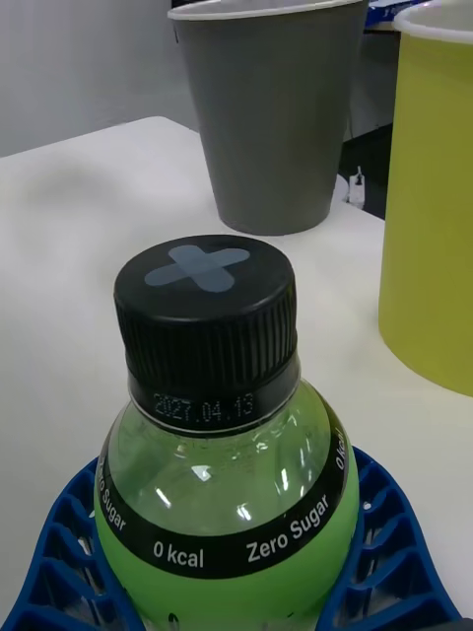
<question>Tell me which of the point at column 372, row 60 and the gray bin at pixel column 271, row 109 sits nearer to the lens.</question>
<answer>It looks like the gray bin at pixel column 271, row 109 is nearer.</answer>
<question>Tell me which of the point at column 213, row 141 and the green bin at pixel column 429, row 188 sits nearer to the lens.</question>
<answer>It looks like the green bin at pixel column 429, row 188 is nearer.</answer>
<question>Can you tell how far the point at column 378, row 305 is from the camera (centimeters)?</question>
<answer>Somewhere near 35.5 cm.</answer>
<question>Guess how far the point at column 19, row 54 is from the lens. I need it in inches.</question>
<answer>It's roughly 54.8 in from the lens.</answer>
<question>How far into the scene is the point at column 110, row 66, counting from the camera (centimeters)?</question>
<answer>It's about 157.8 cm away.</answer>
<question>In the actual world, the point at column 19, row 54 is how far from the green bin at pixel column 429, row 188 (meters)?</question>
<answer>It comes to 1.711 m.</answer>
